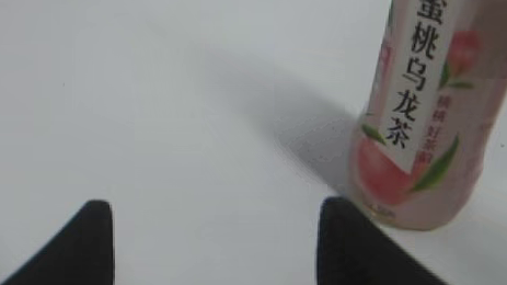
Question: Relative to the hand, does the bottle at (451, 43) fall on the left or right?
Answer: right

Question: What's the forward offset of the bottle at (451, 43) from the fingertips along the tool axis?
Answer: 4.4 in

